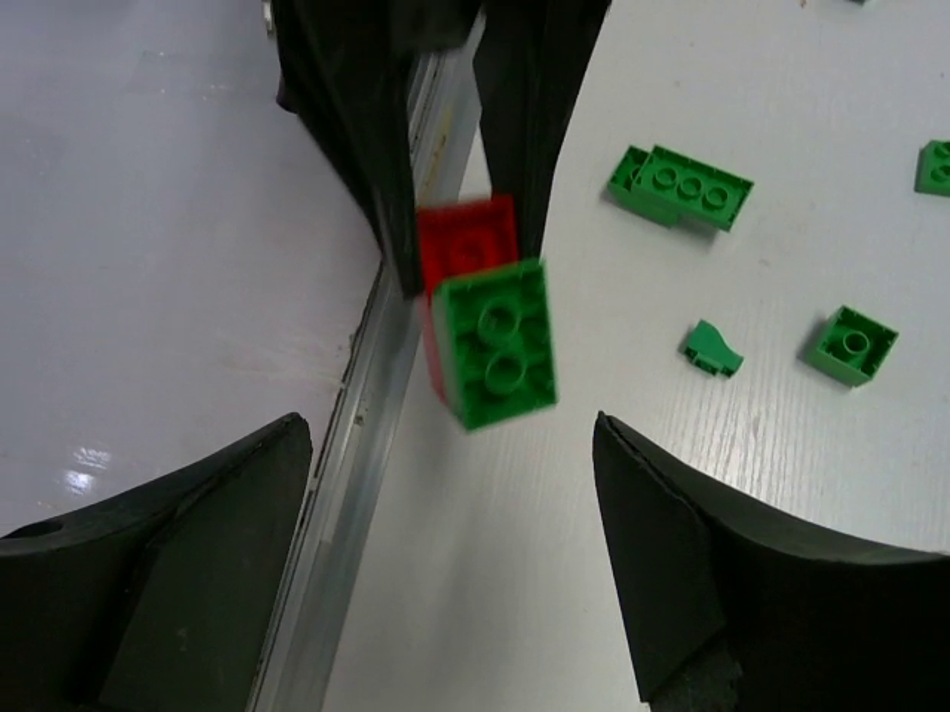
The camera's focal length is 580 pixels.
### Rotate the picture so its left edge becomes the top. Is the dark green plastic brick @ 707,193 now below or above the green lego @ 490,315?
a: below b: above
a

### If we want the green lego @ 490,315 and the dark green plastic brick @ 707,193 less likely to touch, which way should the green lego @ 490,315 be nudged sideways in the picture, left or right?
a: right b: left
b

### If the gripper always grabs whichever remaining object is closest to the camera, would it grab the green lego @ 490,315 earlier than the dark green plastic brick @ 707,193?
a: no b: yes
b

